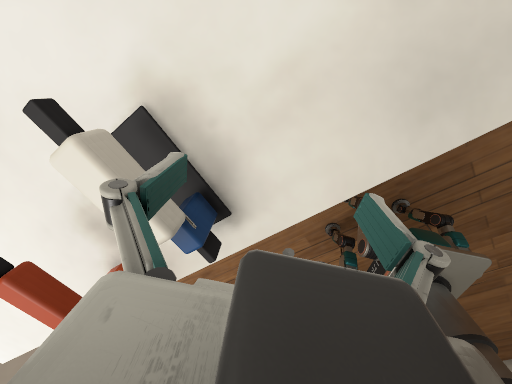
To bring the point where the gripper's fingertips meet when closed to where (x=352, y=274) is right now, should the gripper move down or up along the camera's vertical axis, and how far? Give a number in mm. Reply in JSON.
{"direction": "down", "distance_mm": 19}

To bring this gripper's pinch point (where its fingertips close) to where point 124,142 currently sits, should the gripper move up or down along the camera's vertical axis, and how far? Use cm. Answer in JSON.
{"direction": "up", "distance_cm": 7.0}

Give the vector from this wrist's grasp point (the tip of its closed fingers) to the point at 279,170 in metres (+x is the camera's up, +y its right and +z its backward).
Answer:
(0.029, 0.022, -0.152)

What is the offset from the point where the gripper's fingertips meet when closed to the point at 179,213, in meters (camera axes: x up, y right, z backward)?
(-0.032, -0.113, -0.096)

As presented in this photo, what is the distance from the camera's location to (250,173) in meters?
0.33

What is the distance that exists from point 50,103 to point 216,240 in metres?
0.26

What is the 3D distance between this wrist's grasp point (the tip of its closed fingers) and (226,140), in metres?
0.17

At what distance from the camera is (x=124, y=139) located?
1.034 feet

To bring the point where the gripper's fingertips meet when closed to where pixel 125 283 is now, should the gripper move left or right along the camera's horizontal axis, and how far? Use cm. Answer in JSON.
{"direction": "left", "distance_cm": 4.5}

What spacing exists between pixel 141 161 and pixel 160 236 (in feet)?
0.49

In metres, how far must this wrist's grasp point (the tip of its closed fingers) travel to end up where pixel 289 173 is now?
0.16

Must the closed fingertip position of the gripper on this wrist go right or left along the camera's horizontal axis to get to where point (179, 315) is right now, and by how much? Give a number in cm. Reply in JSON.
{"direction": "left", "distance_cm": 3.1}

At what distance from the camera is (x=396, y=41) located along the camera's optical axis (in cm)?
24.0

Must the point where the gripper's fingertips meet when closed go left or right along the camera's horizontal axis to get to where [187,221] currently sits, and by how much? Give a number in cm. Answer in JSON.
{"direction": "left", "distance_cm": 10.8}

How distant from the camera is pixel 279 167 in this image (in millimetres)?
322

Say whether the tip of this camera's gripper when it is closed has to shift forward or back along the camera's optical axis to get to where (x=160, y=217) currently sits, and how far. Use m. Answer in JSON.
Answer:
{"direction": "forward", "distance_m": 0.067}

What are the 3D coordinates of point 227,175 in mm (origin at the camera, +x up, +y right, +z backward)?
(27, -46, -336)

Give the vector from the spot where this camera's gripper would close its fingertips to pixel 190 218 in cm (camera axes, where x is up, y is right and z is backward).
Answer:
(-4.2, -10.7, -12.2)

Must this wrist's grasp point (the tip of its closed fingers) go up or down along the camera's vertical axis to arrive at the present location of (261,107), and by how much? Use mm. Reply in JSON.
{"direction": "up", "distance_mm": 110}

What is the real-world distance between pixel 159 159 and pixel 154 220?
128mm
